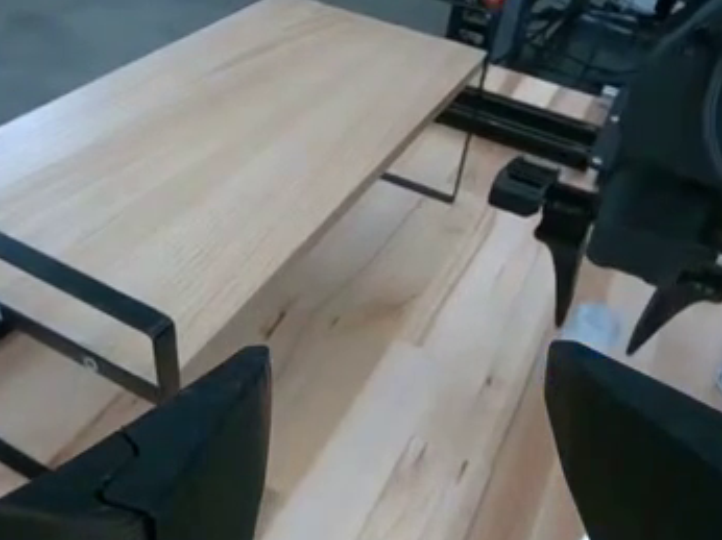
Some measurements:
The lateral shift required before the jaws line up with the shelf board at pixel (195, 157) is 9.7 cm to the left.
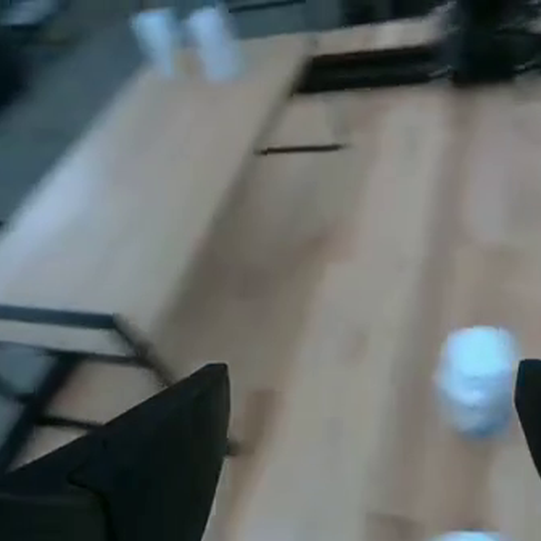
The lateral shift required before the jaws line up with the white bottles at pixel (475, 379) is 8.5 cm to the right.
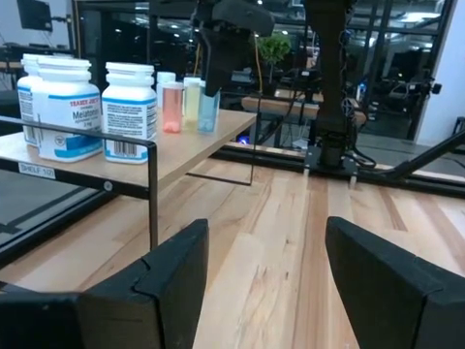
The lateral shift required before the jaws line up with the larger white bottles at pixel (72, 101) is 14.5 cm to the left.
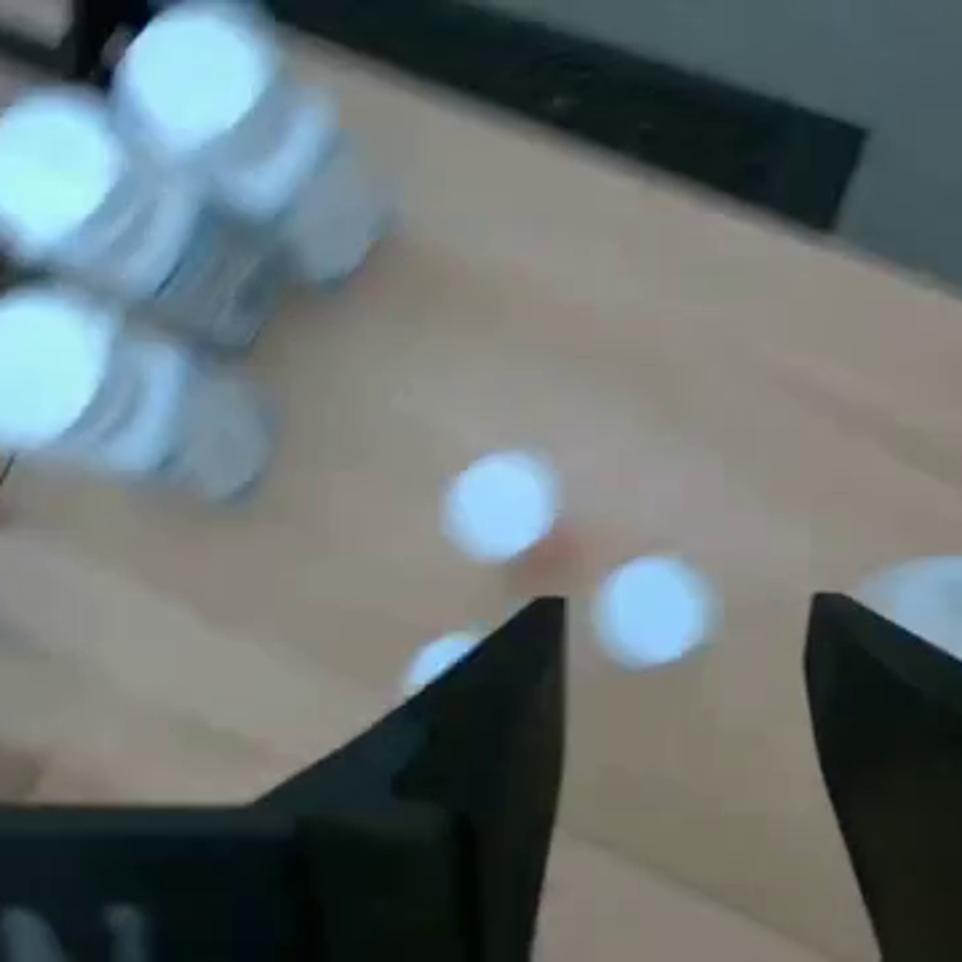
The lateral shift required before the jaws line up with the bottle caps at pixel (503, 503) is 4.4 cm to the left.
